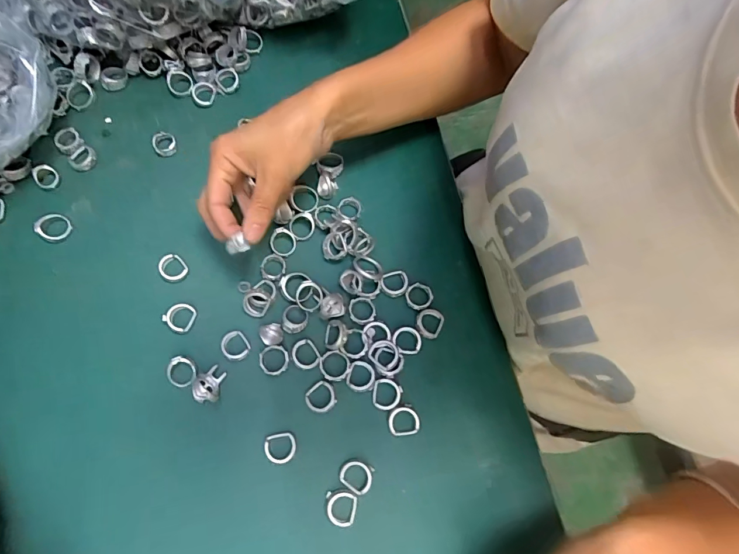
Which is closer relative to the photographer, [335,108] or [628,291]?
[628,291]

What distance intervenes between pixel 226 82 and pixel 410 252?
0.845 ft

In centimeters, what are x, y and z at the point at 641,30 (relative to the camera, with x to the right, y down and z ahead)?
(12.0, -11.1, 19.9)

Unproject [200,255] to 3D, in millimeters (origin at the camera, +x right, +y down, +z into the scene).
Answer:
(-150, -19, 355)

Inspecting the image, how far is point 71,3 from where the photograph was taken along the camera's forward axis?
354 millimetres

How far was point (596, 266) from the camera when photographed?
214 millimetres

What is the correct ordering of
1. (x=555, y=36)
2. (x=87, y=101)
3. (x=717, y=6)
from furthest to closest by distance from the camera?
1. (x=87, y=101)
2. (x=555, y=36)
3. (x=717, y=6)

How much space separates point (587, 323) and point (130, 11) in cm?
43.3

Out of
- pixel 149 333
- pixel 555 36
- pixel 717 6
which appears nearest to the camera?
pixel 717 6

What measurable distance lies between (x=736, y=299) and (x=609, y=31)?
0.433ft

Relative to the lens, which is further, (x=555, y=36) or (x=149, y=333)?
(x=149, y=333)

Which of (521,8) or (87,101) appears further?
(87,101)

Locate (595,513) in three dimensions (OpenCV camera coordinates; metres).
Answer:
(0.557, 0.592, 1.100)

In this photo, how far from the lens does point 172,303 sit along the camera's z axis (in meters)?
0.339

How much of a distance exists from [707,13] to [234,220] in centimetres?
26.8

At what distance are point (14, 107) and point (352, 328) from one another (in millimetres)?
359

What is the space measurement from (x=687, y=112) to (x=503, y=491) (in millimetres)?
275

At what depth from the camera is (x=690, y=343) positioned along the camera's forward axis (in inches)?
7.47

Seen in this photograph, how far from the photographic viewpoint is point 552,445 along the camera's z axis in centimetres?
44.7

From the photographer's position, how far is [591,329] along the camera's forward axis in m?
0.218

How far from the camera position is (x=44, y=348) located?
1.042 feet

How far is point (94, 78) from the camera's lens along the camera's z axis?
39.5 cm

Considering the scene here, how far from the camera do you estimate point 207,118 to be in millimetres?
401
